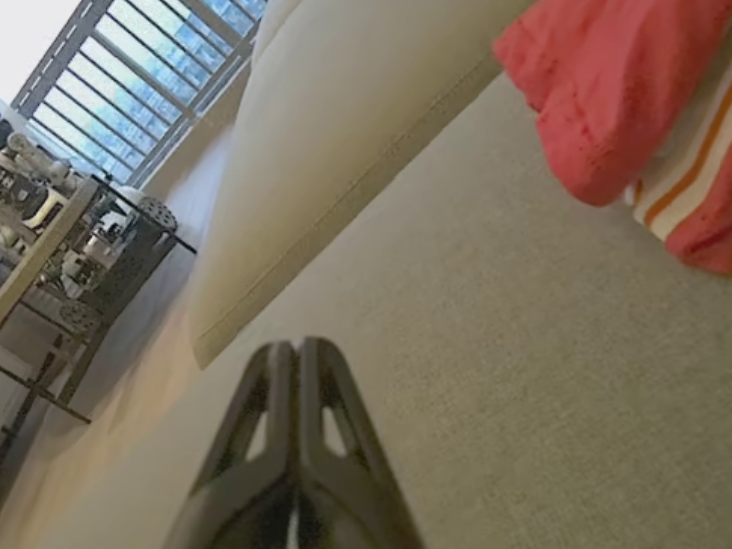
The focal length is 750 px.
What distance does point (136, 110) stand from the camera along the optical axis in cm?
422.2

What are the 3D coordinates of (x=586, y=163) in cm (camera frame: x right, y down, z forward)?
(6.8, -3.4, 24.1)

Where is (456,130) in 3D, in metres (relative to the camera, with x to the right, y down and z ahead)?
(0.052, -0.085, 0.449)

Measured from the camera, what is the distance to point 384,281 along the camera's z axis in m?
0.384

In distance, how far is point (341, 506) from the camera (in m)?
0.077

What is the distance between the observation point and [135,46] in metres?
4.048

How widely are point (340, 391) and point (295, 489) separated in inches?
0.73

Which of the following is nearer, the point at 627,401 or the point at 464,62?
the point at 627,401

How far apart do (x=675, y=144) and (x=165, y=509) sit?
13.01 inches

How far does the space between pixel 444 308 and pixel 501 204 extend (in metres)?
0.056

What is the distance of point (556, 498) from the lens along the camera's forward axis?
0.729ft

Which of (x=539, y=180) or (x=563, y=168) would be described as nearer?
(x=563, y=168)

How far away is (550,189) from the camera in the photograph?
31.8 centimetres

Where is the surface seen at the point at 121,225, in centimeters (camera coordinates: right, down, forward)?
(-110.0, -22.2, 326.0)

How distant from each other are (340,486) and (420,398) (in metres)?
0.219

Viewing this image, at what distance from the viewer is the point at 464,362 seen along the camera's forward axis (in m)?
0.288

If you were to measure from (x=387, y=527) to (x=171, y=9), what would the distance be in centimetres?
429.1

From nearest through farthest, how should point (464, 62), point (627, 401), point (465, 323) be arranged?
point (627, 401) < point (465, 323) < point (464, 62)

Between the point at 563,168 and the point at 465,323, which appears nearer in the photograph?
the point at 563,168

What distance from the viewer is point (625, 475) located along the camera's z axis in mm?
211

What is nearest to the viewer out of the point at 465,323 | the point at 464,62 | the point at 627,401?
the point at 627,401

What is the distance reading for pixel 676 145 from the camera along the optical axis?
0.235m

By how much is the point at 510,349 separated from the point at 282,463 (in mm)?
202
